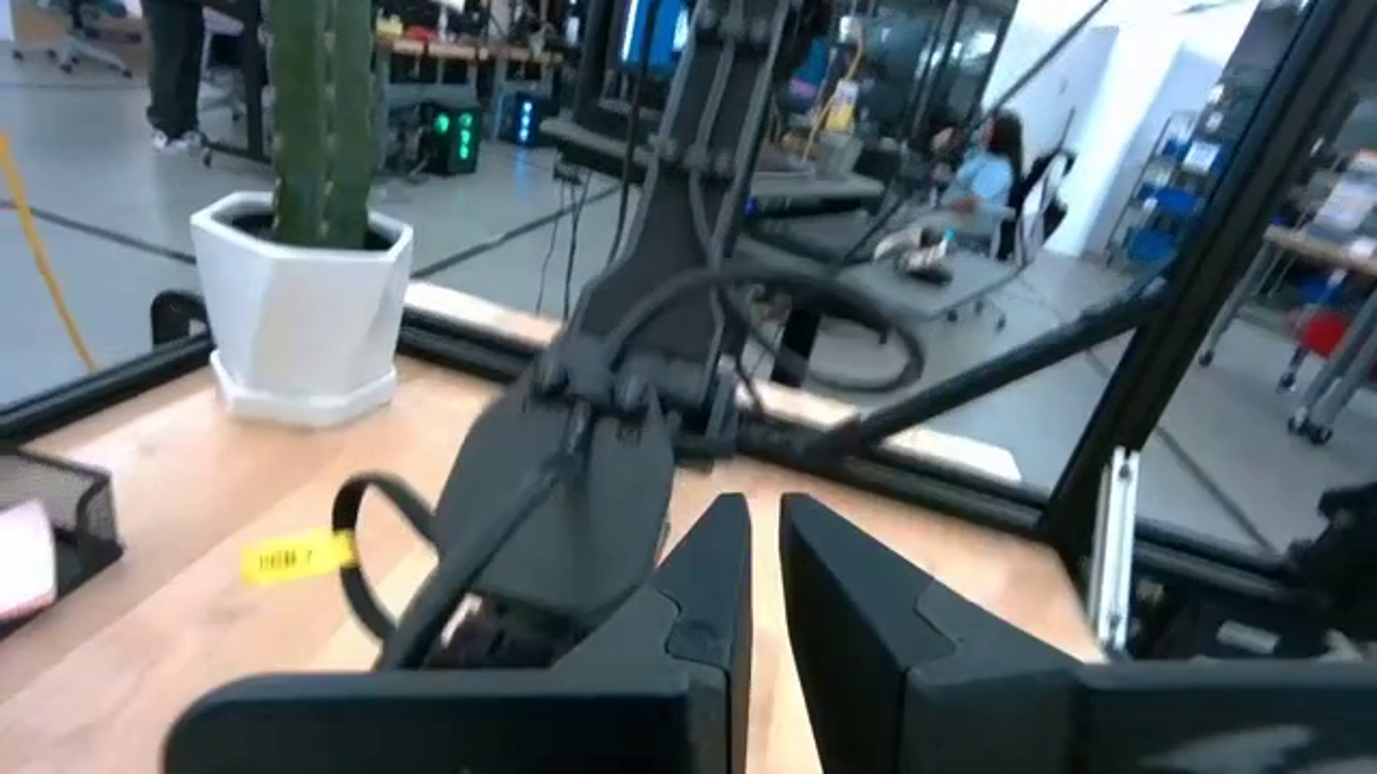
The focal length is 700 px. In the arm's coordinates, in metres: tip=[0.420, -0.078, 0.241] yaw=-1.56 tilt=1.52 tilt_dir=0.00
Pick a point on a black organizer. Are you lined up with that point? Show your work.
Black organizer: pixel (46, 480)
Where the gripper would land, going straight down: below the picture
Error right in the picture ≈ -0.307 m
Error up in the picture ≈ 0.217 m
Picture right, in the arm's axes = (cos(yaw), sin(yaw)) = (cos(-1.56), sin(-1.56)) = (0.011, -1.000)
Picture up, in the arm's axes = (-sin(yaw), cos(yaw)) = (1.000, 0.011)
Move = error right × picture right + error up × picture up = -0.307 × (0.011, -1.000) + 0.217 × (1.000, 0.011) = (0.214, 0.309) m
New position = tip + move = (0.420, -0.078) + (0.214, 0.309) = (0.634, 0.231) m
Length of the move = √(0.214² + 0.309²) = 0.376 m
Lined up (within 0.02 m)? 0.376 ≥ 0.02, so no
